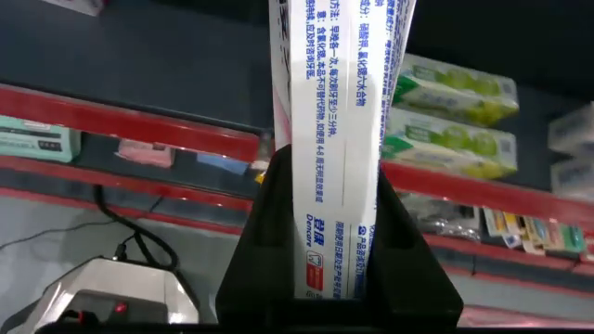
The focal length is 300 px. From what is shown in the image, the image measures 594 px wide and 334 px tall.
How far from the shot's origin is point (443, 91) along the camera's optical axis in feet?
1.047

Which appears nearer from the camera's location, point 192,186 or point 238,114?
point 238,114

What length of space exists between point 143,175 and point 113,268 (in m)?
0.509

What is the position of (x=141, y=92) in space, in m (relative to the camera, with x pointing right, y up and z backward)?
(-0.160, 0.079, -0.324)

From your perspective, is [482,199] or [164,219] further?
[164,219]

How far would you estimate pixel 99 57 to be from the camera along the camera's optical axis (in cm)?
33.2

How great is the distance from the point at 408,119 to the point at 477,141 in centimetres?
7.3

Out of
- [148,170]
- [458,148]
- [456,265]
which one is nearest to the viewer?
[458,148]

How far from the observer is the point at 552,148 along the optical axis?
0.378 metres

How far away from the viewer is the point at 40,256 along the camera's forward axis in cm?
108.9

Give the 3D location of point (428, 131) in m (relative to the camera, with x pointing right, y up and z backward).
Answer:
(0.133, 0.035, -0.298)

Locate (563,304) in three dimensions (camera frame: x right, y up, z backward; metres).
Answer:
(1.085, -0.552, -1.216)

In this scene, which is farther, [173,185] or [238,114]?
[173,185]

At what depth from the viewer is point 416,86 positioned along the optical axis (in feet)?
1.046

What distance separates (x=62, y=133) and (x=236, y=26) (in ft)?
1.700

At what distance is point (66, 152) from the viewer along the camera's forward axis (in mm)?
669

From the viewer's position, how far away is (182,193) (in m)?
0.731

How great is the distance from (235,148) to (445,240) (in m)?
0.631

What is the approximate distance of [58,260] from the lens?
3.595ft

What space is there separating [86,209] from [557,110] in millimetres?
1346

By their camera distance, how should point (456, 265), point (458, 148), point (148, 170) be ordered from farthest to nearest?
point (456, 265) → point (148, 170) → point (458, 148)

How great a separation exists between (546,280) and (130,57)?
1463 millimetres

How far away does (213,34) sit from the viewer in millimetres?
362
